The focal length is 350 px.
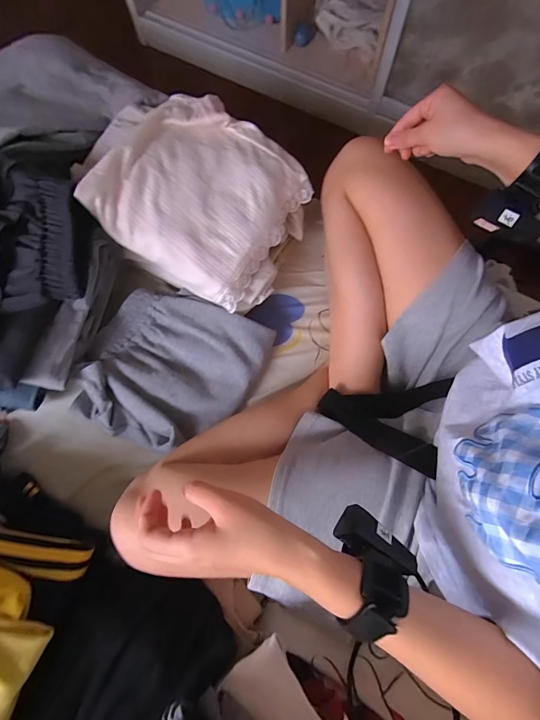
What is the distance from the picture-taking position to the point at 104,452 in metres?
0.492

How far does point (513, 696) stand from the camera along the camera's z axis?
0.231 meters

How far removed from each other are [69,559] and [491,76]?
1489 millimetres

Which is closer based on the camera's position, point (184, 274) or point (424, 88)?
point (184, 274)

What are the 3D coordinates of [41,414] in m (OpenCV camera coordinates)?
(-0.334, 0.080, 0.509)

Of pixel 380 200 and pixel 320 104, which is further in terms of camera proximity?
pixel 320 104

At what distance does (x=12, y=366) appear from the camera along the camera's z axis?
42.3cm

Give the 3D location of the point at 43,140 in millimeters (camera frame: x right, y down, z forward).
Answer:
(-326, -317, 500)

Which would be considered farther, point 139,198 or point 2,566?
point 139,198

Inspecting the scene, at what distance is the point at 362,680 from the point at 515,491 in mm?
287

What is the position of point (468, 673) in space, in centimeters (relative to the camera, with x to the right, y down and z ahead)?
(13.6, 21.5, 23.8)

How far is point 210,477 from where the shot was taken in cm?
40.0

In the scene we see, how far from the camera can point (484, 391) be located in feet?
1.124

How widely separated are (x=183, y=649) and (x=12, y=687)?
151 mm

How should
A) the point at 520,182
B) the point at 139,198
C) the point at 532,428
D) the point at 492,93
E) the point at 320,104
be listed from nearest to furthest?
the point at 532,428
the point at 520,182
the point at 139,198
the point at 492,93
the point at 320,104

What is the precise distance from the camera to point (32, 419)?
508 millimetres

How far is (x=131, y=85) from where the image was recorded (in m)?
0.577

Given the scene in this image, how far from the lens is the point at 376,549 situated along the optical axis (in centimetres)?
29.2

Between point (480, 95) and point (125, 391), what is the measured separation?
132.7cm

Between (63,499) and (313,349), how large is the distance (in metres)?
0.416

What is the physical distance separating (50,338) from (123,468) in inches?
7.89

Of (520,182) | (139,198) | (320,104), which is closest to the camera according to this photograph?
(520,182)

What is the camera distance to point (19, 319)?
0.434 m
